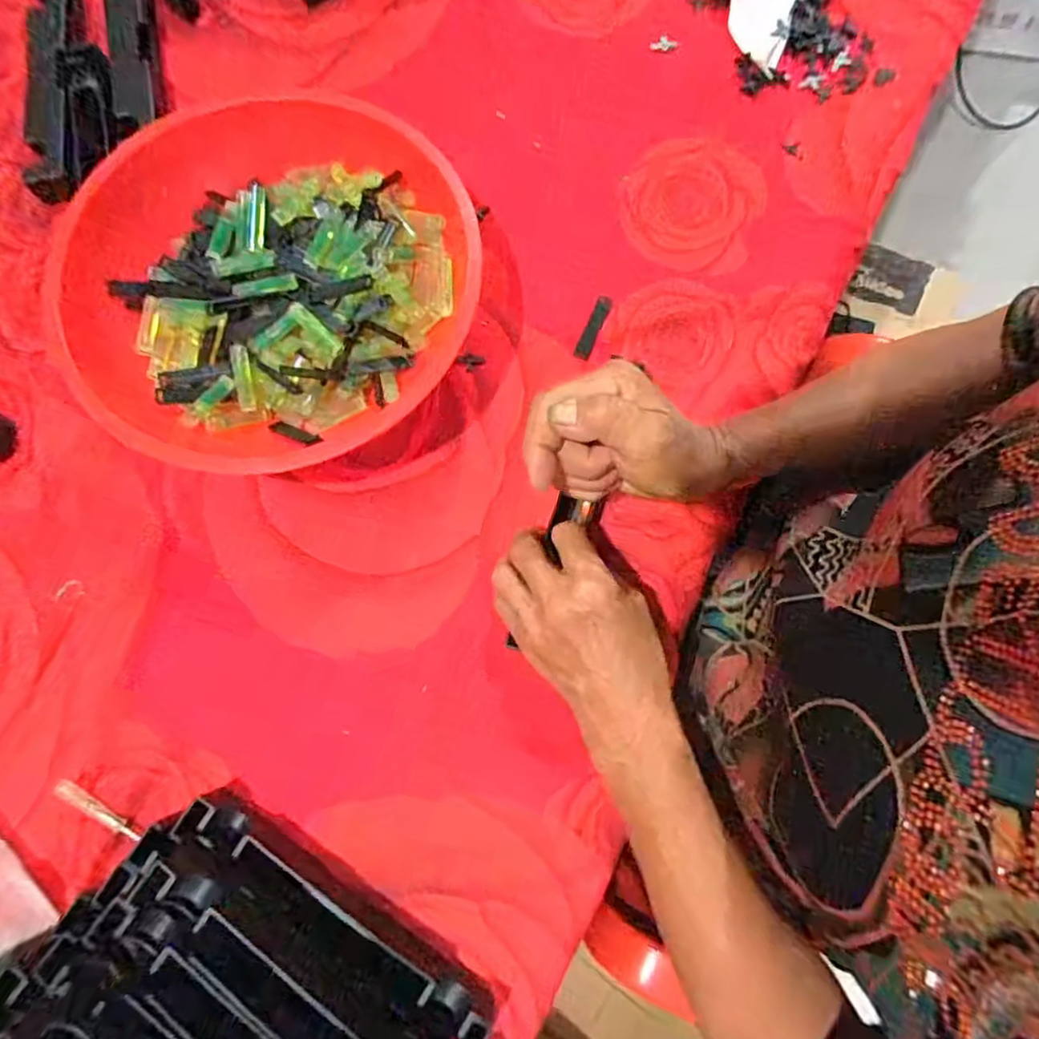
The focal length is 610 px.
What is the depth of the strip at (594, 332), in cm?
42.5
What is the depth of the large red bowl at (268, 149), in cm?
38.8
